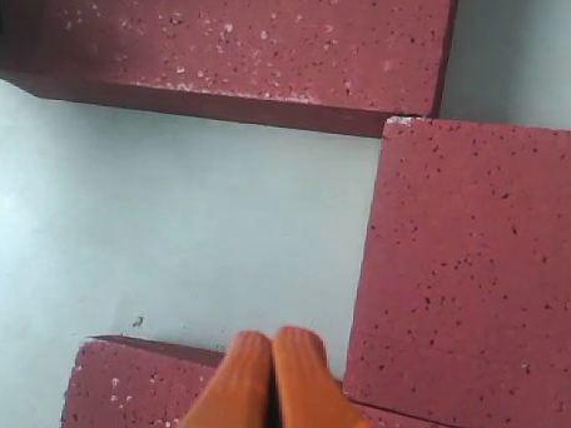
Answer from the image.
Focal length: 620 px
> Checking: how far is the flat brick seen at column 517, row 277 from my camera right now? Use a full sentence.
The image puts the flat brick seen at column 517, row 277 at a depth of 23.9 cm.
> camera to the spot at pixel column 199, row 147 distance pls
Use a full sentence.
The spot at pixel column 199, row 147 appears at a camera distance of 34.0 cm.
> What's the straight distance from the spot at pixel column 143, row 243 over to the spot at pixel column 219, row 75? Use a full sentence.
As the crow flies, the spot at pixel column 143, row 243 to the spot at pixel column 219, row 75 is 10.8 cm.
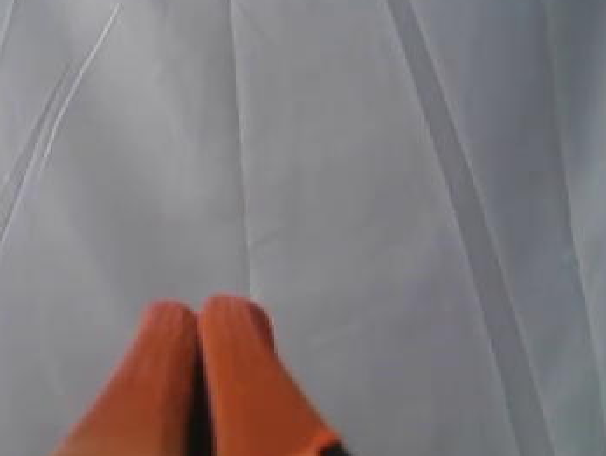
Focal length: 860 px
> Checking: how far is the spot at pixel column 161, row 374 from my camera right now? Use a full sentence.
The image puts the spot at pixel column 161, row 374 at a depth of 9.5 cm.
> camera to the spot at pixel column 70, row 414 distance pls
Use a full sentence.
The spot at pixel column 70, row 414 appears at a camera distance of 70.2 cm.
> What's the straight distance from the white curtain seen at column 175, row 14 over to the spot at pixel column 70, row 414? Use a full sentence.
As the crow flies, the white curtain seen at column 175, row 14 to the spot at pixel column 70, row 414 is 33.6 cm.
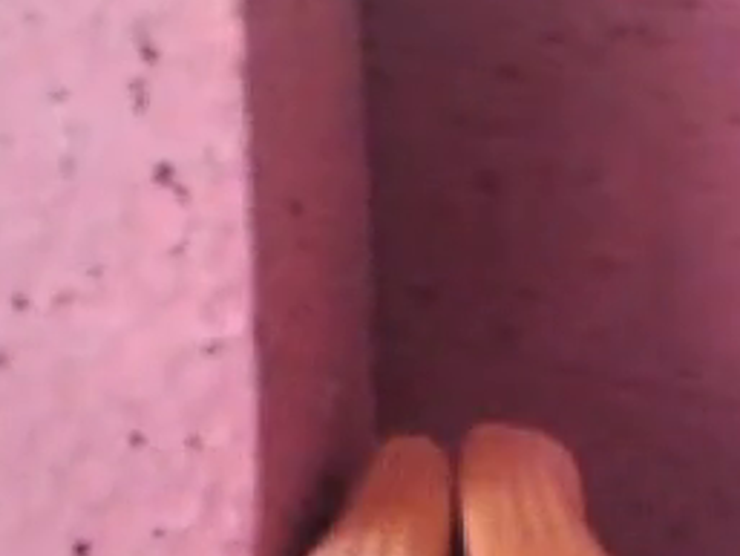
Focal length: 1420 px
> Checking: how far is the spot at pixel column 384, row 430 from my camera right now? Use a full sentence.
The image puts the spot at pixel column 384, row 430 at a depth of 15.0 cm.
> camera to the spot at pixel column 557, row 148 distance pls
Use a full sentence.
The spot at pixel column 557, row 148 appears at a camera distance of 14.0 cm.
> What's the straight distance from the spot at pixel column 234, row 502 over to the spot at pixel column 401, row 344? Use a full sentence.
As the crow flies, the spot at pixel column 234, row 502 to the spot at pixel column 401, row 344 is 4.6 cm.
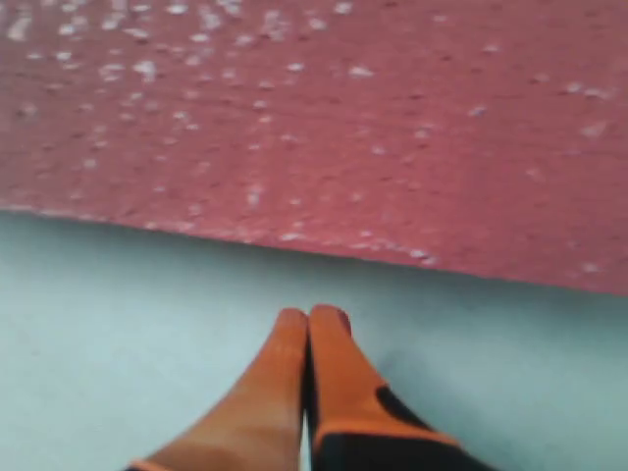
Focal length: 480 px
> Checking: how far is the spot at pixel column 403, row 420 from my camera right now? Use a full sentence.
The image puts the spot at pixel column 403, row 420 at a depth of 7.2 cm.
> camera to the spot at pixel column 515, row 288 distance pls
Use a full sentence.
The spot at pixel column 515, row 288 appears at a camera distance of 15.9 cm.
> What's the straight distance from the spot at pixel column 244, row 406 over to the spot at pixel column 403, row 420? Use a full sentence.
As the crow flies, the spot at pixel column 244, row 406 to the spot at pixel column 403, row 420 is 2.4 cm.
